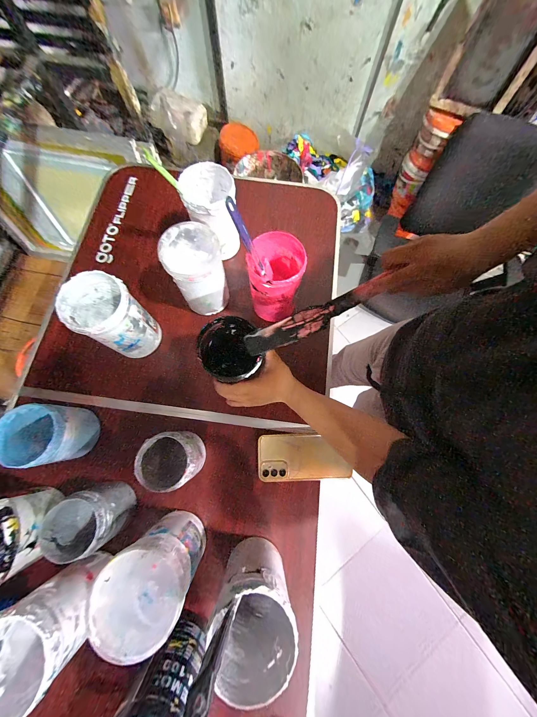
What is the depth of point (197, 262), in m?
0.408
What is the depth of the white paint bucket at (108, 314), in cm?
42.5
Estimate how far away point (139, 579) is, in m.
0.289
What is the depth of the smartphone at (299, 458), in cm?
43.7
